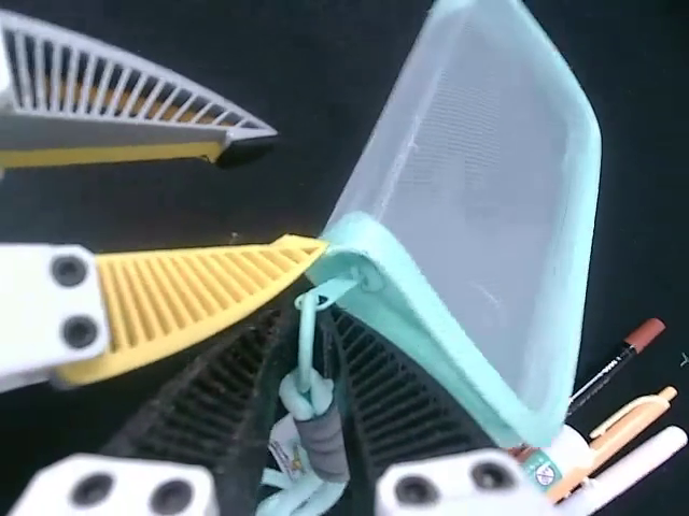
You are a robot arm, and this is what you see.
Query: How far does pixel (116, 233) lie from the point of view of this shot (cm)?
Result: 24.0
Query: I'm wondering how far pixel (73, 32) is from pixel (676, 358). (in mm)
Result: 378
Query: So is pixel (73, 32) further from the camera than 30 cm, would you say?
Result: No.
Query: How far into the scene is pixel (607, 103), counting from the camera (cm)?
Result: 30.3
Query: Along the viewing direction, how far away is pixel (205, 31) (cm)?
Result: 26.0
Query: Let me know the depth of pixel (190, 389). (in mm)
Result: 93
